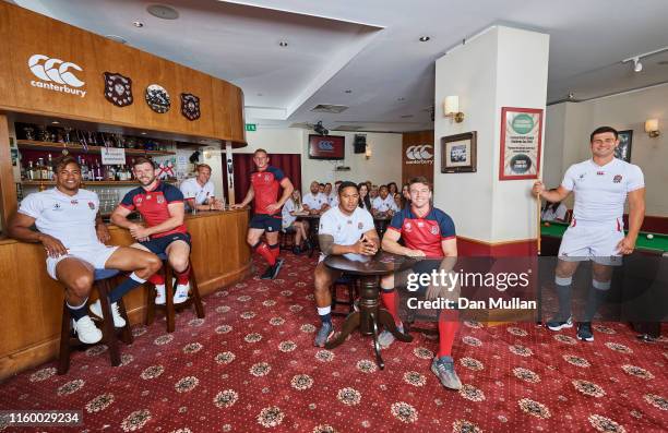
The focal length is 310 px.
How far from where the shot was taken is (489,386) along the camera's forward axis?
6.84 feet

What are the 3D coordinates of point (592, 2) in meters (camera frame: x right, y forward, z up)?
(2.18, 2.61, 1.81)

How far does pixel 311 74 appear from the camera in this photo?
502cm

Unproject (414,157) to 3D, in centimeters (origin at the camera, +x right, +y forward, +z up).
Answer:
(262, 1009, 193)

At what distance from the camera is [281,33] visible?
3.55 meters

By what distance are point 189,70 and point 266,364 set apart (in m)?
3.64

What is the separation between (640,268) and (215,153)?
25.6 feet

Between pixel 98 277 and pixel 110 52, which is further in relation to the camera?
pixel 110 52

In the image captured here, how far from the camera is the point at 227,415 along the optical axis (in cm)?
189

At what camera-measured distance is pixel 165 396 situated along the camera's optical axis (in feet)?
6.73

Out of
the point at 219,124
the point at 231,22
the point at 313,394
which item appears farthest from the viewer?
the point at 219,124

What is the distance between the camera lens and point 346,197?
2.60 meters

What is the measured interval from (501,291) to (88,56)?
4.70 meters

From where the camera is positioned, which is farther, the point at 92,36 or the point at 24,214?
the point at 92,36

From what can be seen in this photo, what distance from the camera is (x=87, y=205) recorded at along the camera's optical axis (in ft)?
8.45

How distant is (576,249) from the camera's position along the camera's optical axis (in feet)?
9.09

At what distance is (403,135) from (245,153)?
5148mm

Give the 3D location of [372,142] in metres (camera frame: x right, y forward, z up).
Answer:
(1.24, 9.88, 2.37)

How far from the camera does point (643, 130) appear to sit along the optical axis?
5.45 meters

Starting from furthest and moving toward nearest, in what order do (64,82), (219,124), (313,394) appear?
1. (219,124)
2. (64,82)
3. (313,394)

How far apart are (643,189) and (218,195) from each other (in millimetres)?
7829

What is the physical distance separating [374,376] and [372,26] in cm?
318
